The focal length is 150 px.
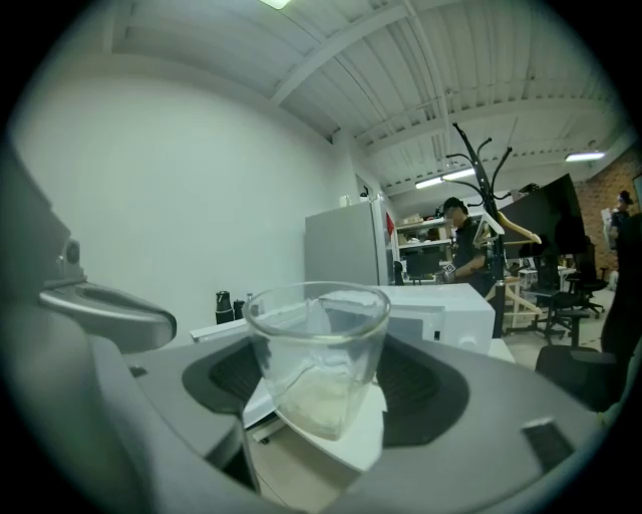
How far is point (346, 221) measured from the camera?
0.905 m

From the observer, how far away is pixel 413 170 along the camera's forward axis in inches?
100.49

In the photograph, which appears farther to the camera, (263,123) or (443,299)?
(263,123)

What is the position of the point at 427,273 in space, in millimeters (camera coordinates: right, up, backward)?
(1967, -311, -2455)

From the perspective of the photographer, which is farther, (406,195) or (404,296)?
(406,195)

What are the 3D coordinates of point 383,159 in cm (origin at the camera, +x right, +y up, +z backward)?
(109.6, 171.5, -228.3)

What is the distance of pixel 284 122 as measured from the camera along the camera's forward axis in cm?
114.0

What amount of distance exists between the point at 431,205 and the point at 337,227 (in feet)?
10.643

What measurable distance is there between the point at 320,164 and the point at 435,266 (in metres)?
2.573

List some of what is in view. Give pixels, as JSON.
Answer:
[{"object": "cup", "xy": [317, 345]}]

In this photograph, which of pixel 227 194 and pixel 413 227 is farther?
pixel 413 227

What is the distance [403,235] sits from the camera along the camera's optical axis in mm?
3030

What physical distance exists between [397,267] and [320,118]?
2464 millimetres

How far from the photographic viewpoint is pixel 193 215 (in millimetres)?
629

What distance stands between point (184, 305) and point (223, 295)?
8.05 inches

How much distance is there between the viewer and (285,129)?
1.141 m

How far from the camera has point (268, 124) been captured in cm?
100.5

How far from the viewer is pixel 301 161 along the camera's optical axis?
125.2cm
